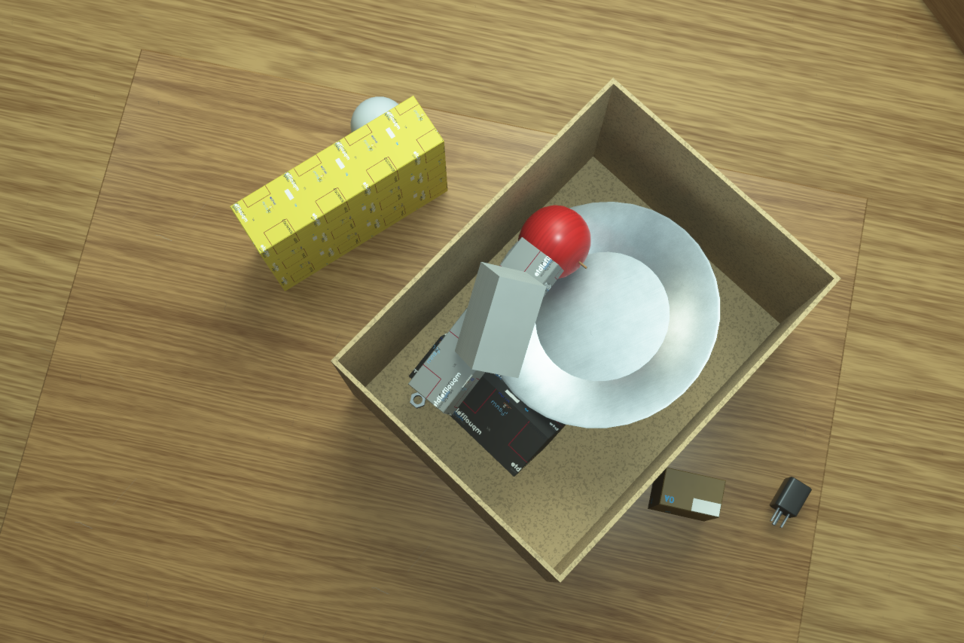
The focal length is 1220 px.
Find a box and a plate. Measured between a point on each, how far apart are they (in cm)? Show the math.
Box: at (346, 193), depth ≈ 125.6 cm
Plate: at (621, 323), depth ≈ 128.9 cm
Gap across the image ≈ 31.6 cm
Depth gap = 128.9 - 125.6 = 3.3 cm
Straight-line distance = √(gap across the image² + depth gap²) = √(31.6² + 3.3²) = 31.8 cm
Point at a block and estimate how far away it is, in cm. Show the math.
Position in the image: (499, 320)
Opposite edges: (485, 371), (514, 269)
Apparent span = √((514 - 485)² + (371 - 269)²) = 106 px
Real span ≈ 10.2 cm
Depth = focal length · real span / apparent span = 1220 · 10.2 / 106 = 117.4 cm
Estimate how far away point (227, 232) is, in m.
1.422
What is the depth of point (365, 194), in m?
1.273
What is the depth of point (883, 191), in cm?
231.6
